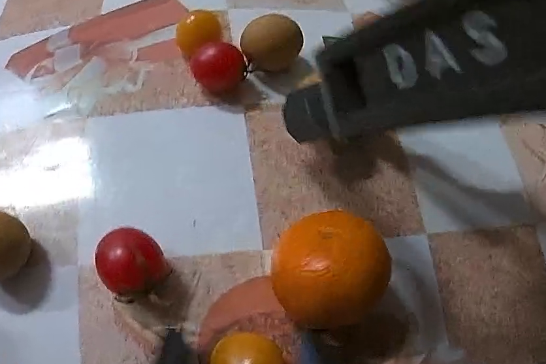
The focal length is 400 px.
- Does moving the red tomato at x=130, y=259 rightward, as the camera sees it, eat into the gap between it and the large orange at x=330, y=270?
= yes
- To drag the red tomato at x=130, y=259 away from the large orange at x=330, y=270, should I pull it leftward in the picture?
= yes
